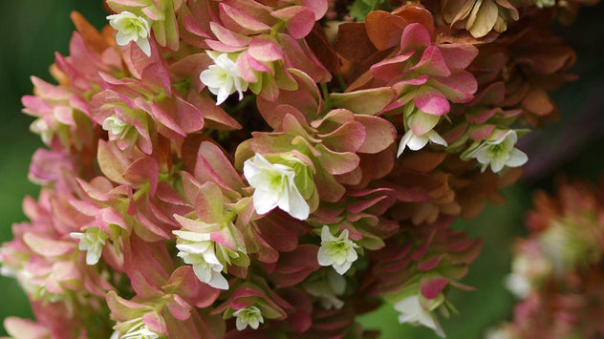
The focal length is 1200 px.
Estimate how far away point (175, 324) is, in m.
0.295
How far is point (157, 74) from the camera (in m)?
0.289
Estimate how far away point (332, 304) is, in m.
0.316
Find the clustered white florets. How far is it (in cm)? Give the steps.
Position in the image: (274, 187)
Opposite edges: (247, 160), (306, 218)
Apparent span = √((306 − 247)² + (218 − 160)²) = 83 px
Actual span ≈ 1.9 cm
Distance from the camera = focal length × actual span / apparent span = 1200 × 1.9 / 83 = 27.5 cm
